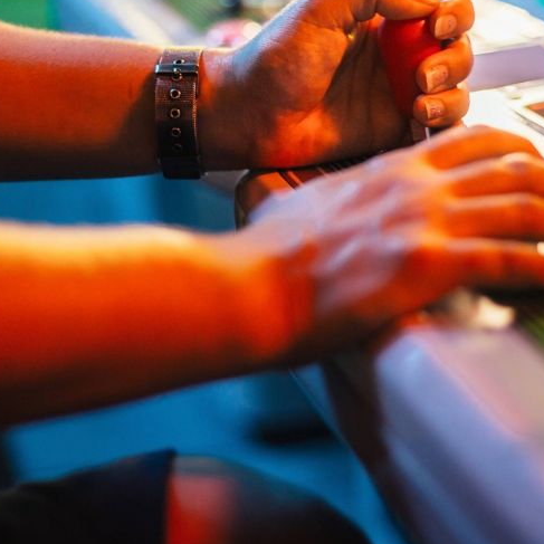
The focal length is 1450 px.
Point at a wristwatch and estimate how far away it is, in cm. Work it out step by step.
Position in the image: (178, 112)
Edge pixels: (177, 47), (179, 179)
Size in pixels = sqrt((179 - 177)^2 + (179 - 47)^2) = 132 px
Physical size: about 6.0 cm
Depth = focal length * physical size / size in pixels = 1450 * 6.0 / 132 = 65.9 cm
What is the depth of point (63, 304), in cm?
47.1
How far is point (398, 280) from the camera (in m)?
0.490
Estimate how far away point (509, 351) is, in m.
0.477
